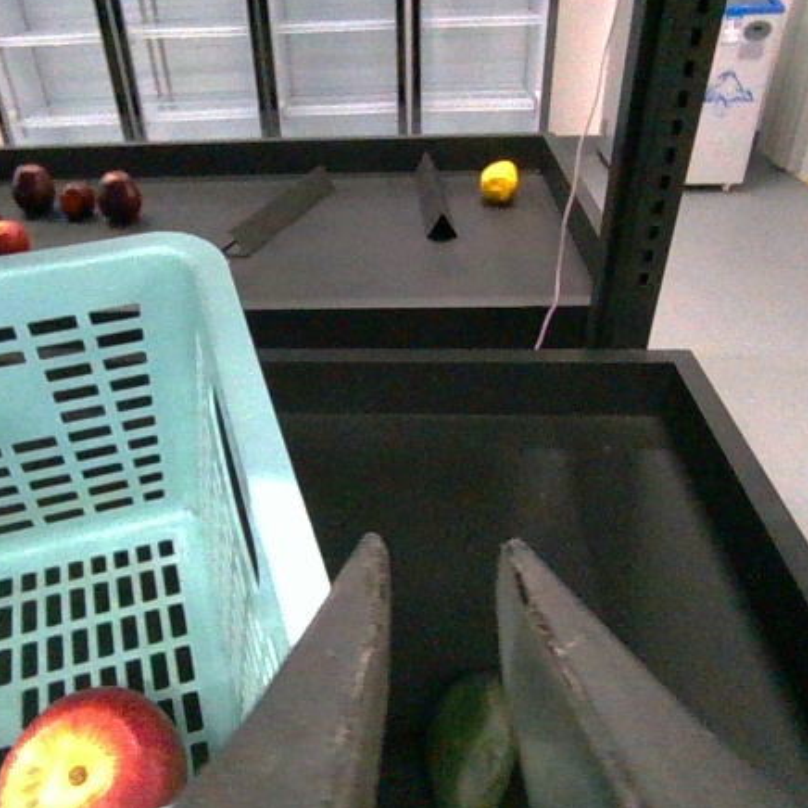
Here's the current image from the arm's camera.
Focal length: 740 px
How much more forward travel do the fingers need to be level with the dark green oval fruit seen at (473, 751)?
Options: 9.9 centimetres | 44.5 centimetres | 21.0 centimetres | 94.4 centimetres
21.0 centimetres
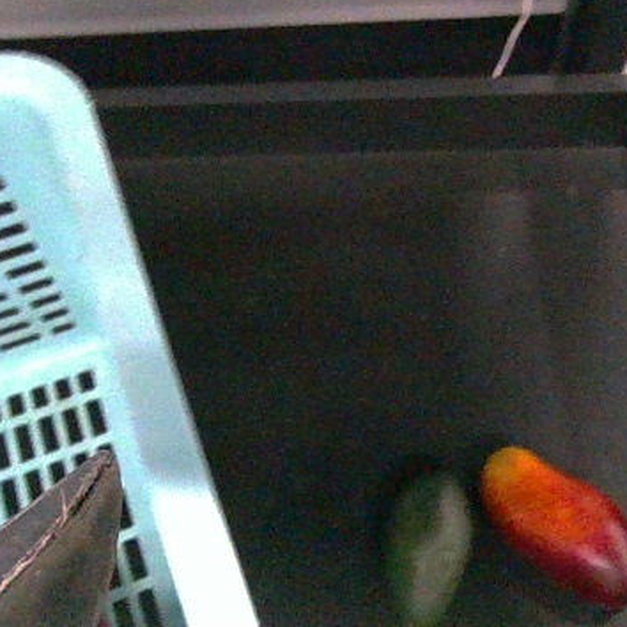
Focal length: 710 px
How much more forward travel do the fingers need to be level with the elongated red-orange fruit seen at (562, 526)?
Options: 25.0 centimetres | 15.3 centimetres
25.0 centimetres
